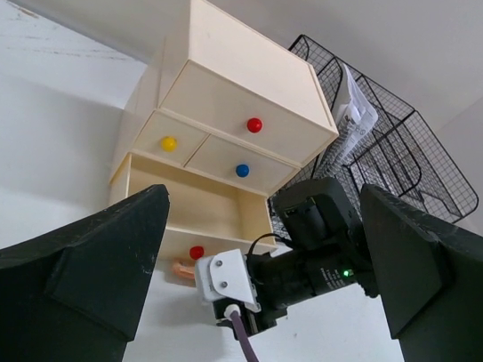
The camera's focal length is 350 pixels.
Left or right: where is the red knob seen at [253, 124] relative to the jaws? Tell me briefly. Pretty sure it's left.
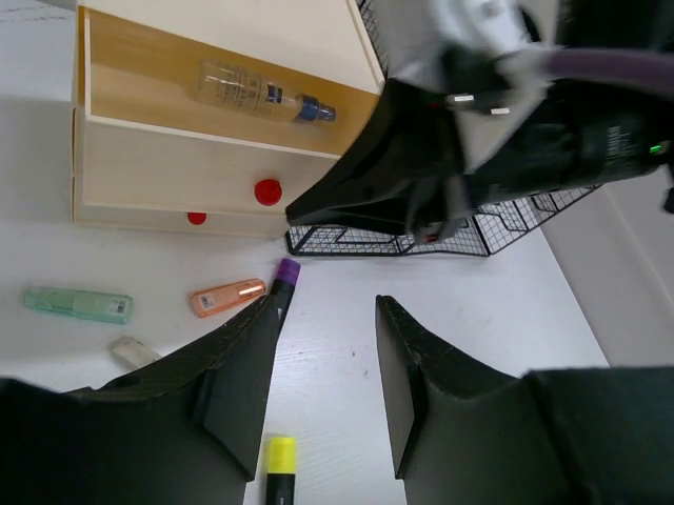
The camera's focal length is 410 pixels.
Left or right: where is the purple-and-black marker seen at [284, 273] relative to the jaws? Tell me briefly. Pretty sure it's left.
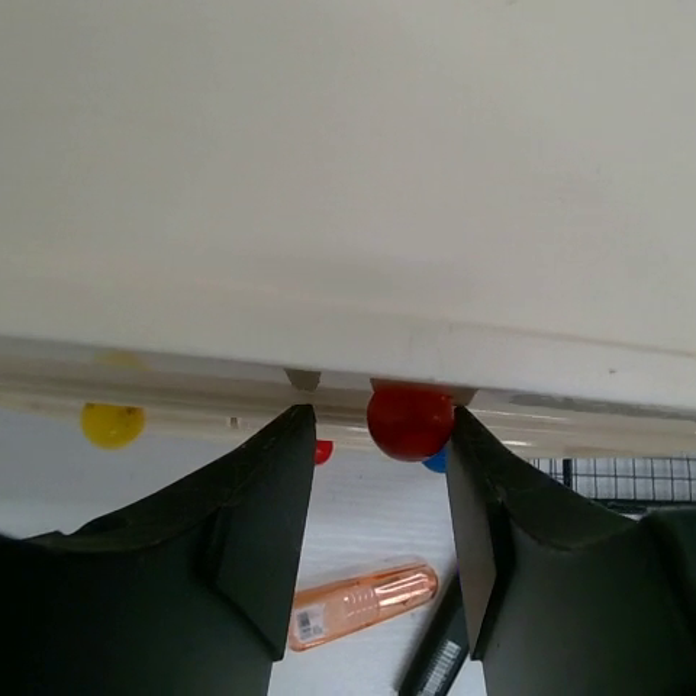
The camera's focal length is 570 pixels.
Left or right: where is the bottle seen at [332, 609] relative to the jaws? Tell me briefly. Pretty sure it's left.
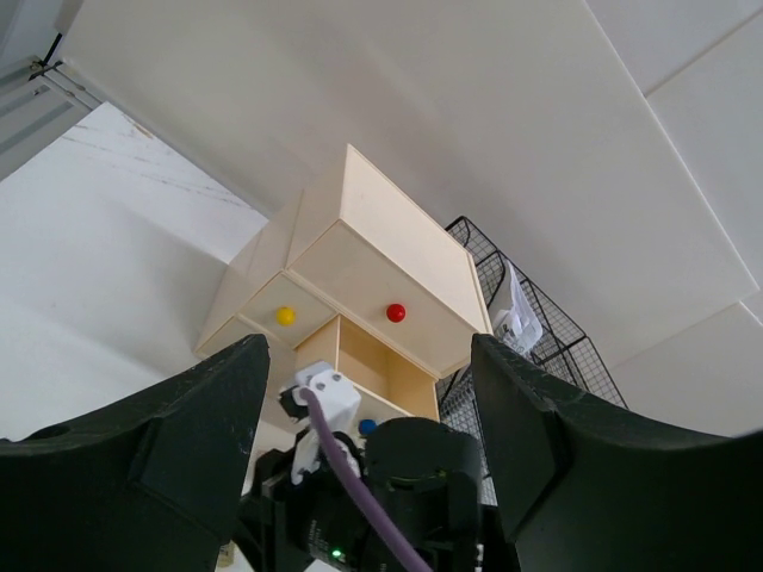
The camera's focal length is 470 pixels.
Left or right: where is the yellow knob seen at [284, 315] relative to the jaws? Tell me briefly. Pretty sure it's left.
